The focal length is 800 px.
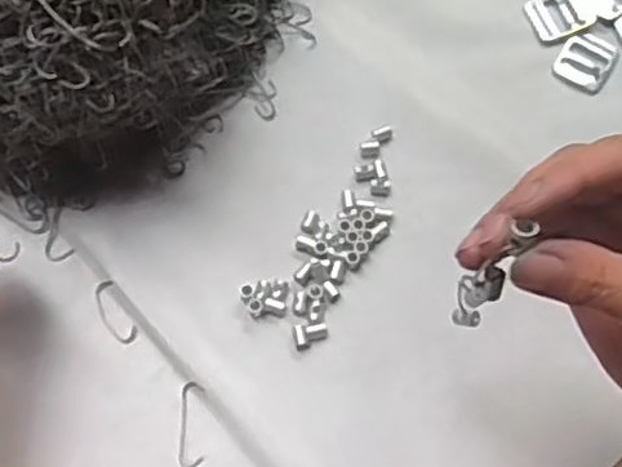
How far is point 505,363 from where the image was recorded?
448mm

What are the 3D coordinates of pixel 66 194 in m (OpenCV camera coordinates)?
(-0.142, -0.023, 0.470)

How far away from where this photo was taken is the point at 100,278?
0.456 metres

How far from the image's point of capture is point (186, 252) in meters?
0.465

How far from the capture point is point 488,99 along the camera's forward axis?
0.507 metres

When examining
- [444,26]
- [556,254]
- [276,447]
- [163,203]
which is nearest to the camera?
[556,254]

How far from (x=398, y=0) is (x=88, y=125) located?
22.9 cm

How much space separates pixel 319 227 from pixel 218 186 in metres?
0.067

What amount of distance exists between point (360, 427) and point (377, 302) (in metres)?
0.073

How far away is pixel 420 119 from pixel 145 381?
22.9 centimetres

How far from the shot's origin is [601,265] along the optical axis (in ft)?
0.788

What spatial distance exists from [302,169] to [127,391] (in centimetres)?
16.5

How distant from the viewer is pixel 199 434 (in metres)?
0.426

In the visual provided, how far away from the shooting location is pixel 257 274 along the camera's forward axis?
45.9cm

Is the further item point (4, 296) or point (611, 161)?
point (4, 296)

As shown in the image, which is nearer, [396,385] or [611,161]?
[611,161]

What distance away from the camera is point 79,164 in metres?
0.473

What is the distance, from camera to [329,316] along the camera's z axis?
45.2 centimetres

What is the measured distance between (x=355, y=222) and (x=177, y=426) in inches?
5.96

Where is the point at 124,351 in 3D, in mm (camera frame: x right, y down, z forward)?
(-103, 65, 443)

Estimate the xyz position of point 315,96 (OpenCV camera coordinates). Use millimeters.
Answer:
(3, -86, 504)

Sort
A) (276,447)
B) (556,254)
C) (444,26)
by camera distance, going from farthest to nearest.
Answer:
(444,26)
(276,447)
(556,254)
